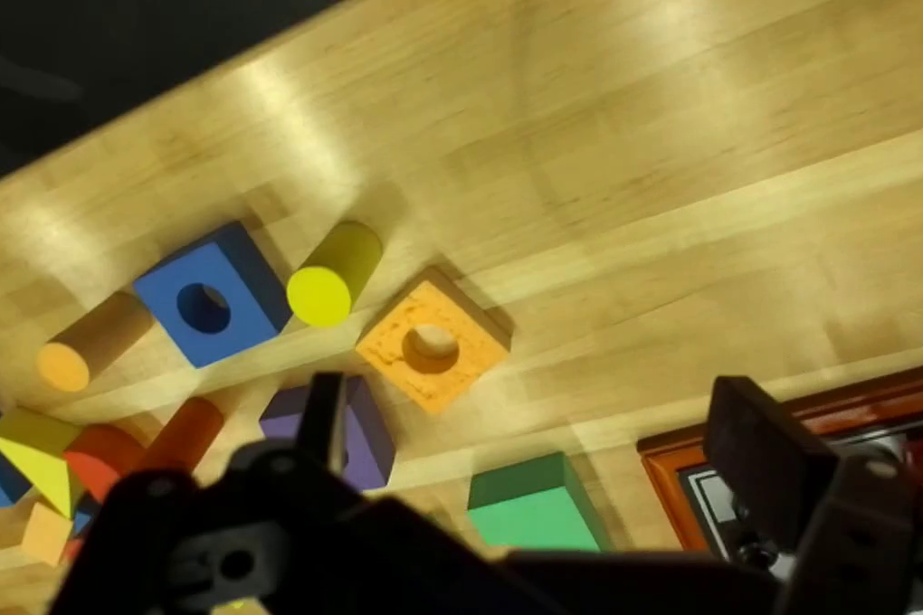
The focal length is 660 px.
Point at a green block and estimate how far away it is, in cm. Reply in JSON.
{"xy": [528, 505], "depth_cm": 46.3}
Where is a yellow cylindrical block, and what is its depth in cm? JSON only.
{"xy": [328, 283], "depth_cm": 36.8}
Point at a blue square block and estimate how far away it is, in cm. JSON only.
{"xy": [214, 328], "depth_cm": 45.4}
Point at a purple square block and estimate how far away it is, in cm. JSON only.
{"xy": [367, 437], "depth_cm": 46.5}
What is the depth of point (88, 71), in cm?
140.9
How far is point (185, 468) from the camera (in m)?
0.470
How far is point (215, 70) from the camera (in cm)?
40.0
